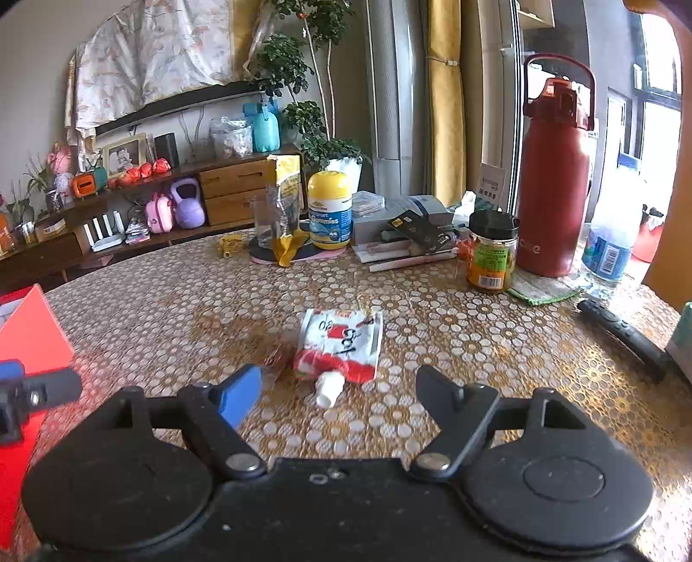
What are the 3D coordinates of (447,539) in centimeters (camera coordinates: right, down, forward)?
(1.7, 3.8, 3.8)

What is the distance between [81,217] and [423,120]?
1.871 meters

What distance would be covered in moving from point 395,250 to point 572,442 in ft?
1.270

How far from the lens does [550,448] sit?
5.4cm

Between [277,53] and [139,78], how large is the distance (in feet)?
2.443

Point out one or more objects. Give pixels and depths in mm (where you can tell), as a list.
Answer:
- small wrapped candy (231, 246): 484 mm
- small jar (493, 250): 313 mm
- red-and-white spouted snack pouch (341, 346): 250 mm
- yellow-capped bottle (330, 210): 409 mm
- water bottle (611, 233)
- glass (270, 225)

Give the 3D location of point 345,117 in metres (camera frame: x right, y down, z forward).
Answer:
(0.027, -0.896, 1.463)

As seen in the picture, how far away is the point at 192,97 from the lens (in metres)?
1.295

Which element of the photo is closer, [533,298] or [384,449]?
[384,449]

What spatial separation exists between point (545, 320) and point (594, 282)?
0.343ft

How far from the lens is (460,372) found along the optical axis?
252mm

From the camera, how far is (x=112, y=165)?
4.620 ft

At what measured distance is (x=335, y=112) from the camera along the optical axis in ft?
4.711

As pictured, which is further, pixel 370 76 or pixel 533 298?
pixel 370 76

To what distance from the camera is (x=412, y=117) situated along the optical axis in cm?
129.4

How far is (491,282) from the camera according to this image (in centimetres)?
33.3

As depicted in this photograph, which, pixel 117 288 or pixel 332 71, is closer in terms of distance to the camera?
pixel 117 288

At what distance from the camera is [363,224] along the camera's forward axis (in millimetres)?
440
